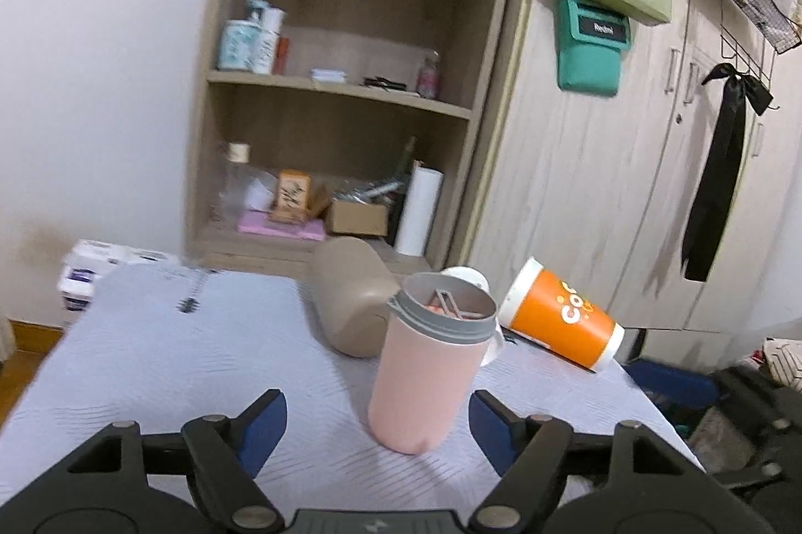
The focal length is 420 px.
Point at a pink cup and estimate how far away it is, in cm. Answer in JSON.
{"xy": [431, 354], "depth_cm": 22.5}
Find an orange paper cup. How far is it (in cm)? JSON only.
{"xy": [542, 307], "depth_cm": 40.8}
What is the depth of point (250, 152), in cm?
89.4
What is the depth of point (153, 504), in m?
0.06
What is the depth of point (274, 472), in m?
0.23
